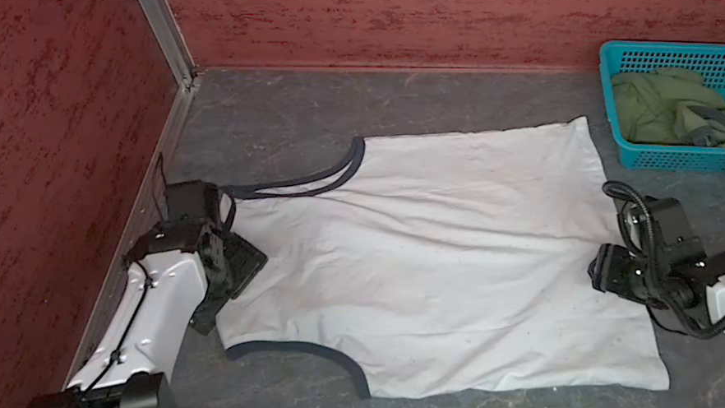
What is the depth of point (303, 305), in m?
0.90
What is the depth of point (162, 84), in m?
1.21
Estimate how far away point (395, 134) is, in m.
1.15
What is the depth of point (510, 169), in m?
1.09
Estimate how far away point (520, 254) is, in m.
0.97
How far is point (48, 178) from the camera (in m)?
0.85
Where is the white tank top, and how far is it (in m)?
(455, 263), 0.962 m
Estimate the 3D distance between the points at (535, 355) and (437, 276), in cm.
18.9
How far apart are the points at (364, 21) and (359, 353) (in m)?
0.62
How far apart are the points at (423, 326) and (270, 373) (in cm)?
22.8
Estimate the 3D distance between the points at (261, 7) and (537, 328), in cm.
77.0
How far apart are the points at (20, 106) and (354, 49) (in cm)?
60.3
